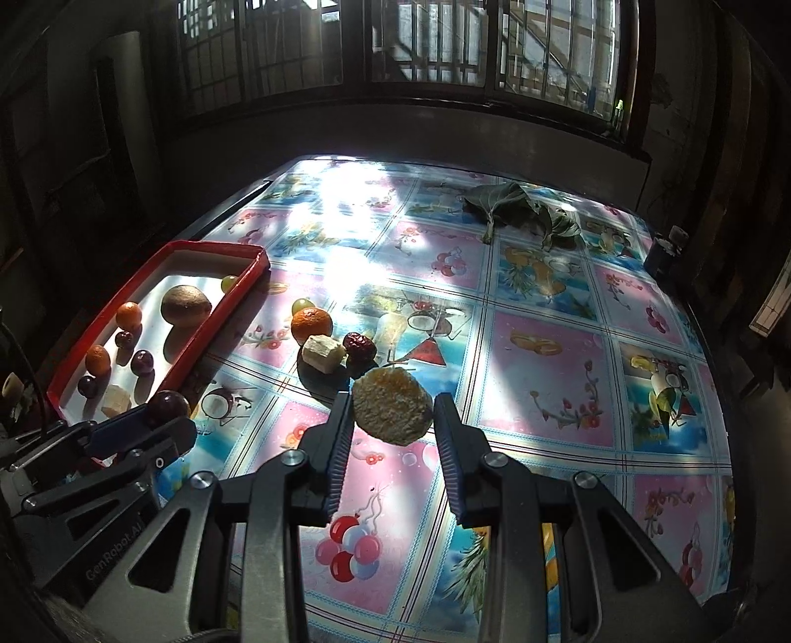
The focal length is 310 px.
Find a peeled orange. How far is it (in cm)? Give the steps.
Location: (392, 408)
Edge pixels: (363, 376), (419, 438)
Size in pixels = sqrt((419 - 363)**2 + (438 - 376)**2) = 84 px
Real size ~ 3.4 cm
Depth = focal length * real size / size in pixels = 310 * 3.4 / 84 = 12.5 cm
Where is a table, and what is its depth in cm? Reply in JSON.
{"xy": [539, 376], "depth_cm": 23.9}
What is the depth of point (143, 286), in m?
0.325
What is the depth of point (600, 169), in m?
0.964
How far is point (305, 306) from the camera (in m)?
0.275
